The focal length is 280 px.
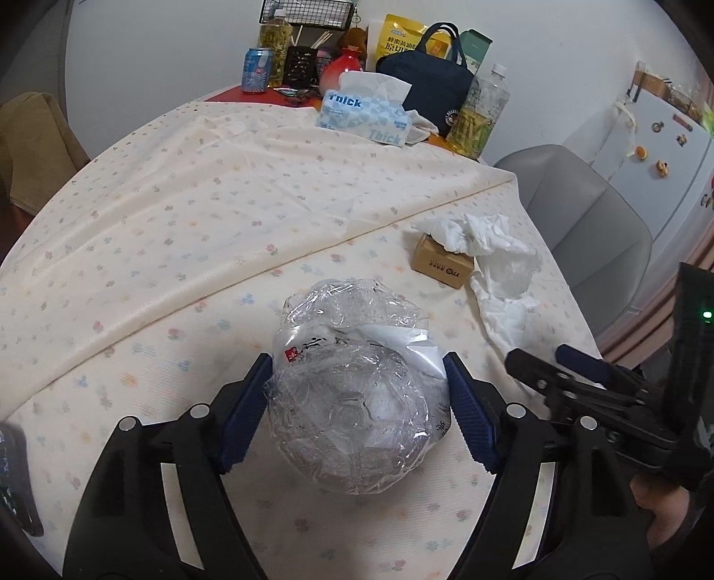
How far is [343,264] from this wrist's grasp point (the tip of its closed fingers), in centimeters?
8.9

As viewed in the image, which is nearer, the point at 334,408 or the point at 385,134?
the point at 334,408

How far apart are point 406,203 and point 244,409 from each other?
0.236 meters

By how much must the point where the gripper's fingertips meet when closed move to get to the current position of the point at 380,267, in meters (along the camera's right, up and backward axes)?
(0.019, 0.049, -0.082)

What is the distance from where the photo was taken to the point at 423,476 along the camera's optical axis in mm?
120

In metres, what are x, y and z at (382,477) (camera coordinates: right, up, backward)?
(0.009, -0.068, -0.081)

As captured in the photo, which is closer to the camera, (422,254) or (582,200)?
(422,254)

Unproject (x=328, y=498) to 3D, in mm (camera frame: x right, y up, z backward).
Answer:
(-14, -102, -103)

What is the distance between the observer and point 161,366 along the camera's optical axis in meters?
0.118

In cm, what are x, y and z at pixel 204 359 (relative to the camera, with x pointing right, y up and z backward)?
(-8.3, -4.0, -13.0)

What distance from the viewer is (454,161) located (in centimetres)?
39.4

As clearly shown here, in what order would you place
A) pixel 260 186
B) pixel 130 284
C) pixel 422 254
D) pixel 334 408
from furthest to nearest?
1. pixel 260 186
2. pixel 422 254
3. pixel 130 284
4. pixel 334 408

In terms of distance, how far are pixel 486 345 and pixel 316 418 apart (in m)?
0.153

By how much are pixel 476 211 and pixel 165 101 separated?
1147 mm

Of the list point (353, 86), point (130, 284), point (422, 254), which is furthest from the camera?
point (353, 86)

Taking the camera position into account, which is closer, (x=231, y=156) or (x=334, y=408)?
(x=334, y=408)

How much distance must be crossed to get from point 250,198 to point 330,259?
0.097 meters

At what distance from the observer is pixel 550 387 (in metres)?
0.121

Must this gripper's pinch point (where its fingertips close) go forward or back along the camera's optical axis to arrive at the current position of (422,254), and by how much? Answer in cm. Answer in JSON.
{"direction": "forward", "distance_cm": 7.8}

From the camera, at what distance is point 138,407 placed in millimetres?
99

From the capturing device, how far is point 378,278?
8.02 inches

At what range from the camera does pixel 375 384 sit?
94 millimetres

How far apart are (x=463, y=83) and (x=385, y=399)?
0.647 meters

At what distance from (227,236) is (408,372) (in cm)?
16.1

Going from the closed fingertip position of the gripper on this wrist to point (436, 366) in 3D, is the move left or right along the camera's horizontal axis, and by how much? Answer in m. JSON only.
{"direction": "right", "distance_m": 0.033}

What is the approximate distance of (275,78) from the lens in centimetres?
53.8

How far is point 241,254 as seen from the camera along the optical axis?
0.164 meters
